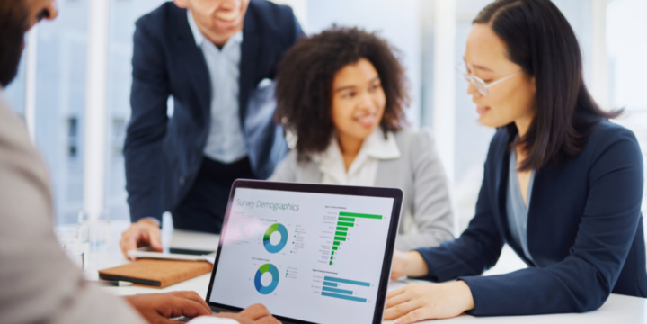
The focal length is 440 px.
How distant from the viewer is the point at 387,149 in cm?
173

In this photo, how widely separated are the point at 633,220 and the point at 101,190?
3.99 m

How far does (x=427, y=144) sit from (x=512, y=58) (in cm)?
65

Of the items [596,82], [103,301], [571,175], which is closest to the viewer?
[103,301]

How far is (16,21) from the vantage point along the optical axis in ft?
1.34

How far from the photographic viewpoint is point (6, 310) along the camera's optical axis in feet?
1.05

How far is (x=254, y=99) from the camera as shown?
2.02 metres

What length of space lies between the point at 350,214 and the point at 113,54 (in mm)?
3811

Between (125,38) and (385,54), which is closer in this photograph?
(385,54)

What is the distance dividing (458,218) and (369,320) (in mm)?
2843

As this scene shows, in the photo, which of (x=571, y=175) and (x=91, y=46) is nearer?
(x=571, y=175)

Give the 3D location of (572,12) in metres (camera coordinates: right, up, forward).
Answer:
(1.65, 0.99, 2.91)

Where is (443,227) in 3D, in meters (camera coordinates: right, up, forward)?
(0.41, -0.23, 1.52)

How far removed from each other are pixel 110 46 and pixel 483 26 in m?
3.62

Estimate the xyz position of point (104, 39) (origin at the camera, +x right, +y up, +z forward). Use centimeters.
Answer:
(-190, 107, 382)

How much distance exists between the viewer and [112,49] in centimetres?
391

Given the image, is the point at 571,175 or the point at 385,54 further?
the point at 385,54

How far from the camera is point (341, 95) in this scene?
1.74m

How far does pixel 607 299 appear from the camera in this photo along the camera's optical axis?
0.96 meters

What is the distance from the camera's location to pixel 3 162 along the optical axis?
0.34 meters

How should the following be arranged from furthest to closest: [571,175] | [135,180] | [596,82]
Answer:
1. [596,82]
2. [135,180]
3. [571,175]

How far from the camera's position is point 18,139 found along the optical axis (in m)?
0.35

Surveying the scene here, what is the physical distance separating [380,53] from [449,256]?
3.17ft
